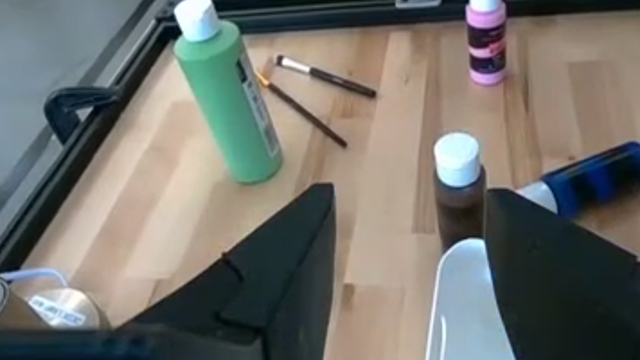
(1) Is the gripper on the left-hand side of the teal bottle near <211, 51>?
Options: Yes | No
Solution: No
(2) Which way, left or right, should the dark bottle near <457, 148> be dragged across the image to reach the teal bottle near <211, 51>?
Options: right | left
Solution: left
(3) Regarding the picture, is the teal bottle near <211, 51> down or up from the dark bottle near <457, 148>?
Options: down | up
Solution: up
